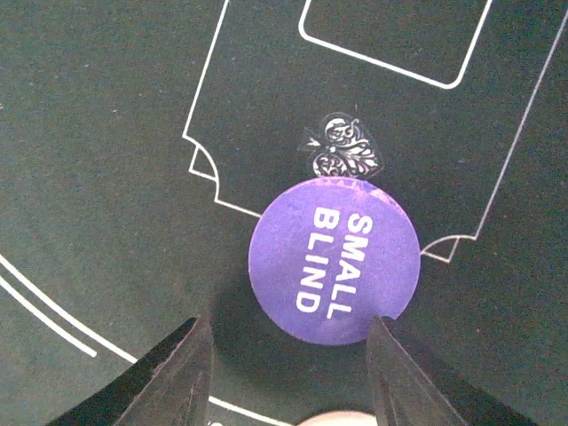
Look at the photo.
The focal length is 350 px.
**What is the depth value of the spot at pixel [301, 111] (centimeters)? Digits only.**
9

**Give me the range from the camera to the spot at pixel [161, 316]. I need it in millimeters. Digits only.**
102

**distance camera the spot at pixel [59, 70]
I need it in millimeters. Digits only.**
96

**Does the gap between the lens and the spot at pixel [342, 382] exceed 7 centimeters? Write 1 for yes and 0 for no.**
1

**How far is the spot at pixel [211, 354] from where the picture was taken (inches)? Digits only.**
4

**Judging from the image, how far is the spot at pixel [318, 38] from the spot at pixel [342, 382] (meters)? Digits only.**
0.10

